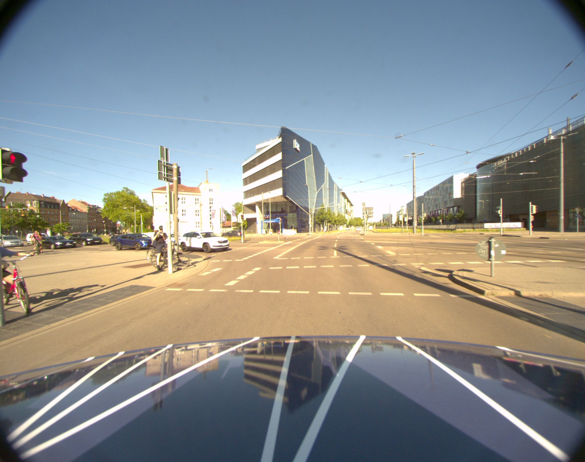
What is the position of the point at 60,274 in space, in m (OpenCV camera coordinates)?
(-9.39, 1.66, 8.29)

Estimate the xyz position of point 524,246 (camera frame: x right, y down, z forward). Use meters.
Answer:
(15.38, 0.87, 13.67)

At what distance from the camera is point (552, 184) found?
5086cm

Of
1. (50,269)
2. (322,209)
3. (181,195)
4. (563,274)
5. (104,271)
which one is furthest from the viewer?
(181,195)

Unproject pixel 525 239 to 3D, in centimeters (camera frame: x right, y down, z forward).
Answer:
(2093, 60, 1854)

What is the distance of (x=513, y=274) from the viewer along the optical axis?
5.90 meters

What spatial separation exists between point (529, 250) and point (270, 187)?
135 feet

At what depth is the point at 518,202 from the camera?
201 ft

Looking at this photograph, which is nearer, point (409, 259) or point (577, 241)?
point (409, 259)

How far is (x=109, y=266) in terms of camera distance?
33.0 ft

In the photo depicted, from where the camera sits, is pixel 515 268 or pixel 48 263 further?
pixel 48 263

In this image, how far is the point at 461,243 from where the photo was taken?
55.2 ft

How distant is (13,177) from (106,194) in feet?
299

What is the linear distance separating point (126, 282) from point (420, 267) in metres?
10.7

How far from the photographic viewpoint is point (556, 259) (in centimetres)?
869

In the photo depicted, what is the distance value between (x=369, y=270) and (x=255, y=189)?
160 feet

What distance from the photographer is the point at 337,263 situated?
9271 millimetres

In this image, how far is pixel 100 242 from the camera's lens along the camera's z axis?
27.5m

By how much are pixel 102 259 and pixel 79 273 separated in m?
5.26

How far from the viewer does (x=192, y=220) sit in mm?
60620

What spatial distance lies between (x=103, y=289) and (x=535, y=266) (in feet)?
47.0

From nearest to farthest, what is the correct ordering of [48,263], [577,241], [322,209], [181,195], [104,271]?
[104,271] → [48,263] → [577,241] → [322,209] → [181,195]
